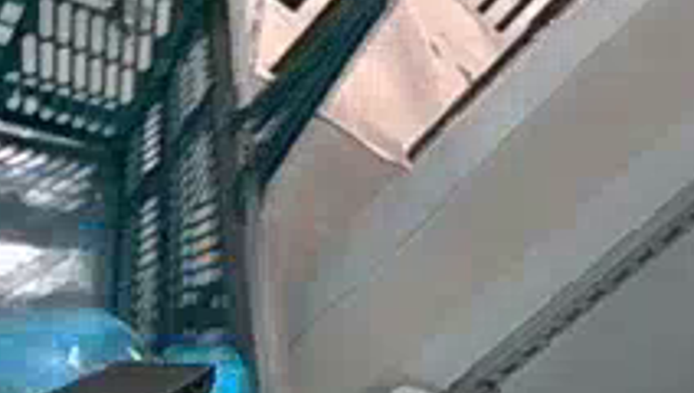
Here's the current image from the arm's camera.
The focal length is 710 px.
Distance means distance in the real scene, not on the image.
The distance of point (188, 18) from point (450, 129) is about 14.8 centimeters.
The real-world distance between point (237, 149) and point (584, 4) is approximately 15.4 centimeters.
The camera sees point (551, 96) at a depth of 25.0 centimeters.
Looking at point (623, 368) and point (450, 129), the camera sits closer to point (450, 129).
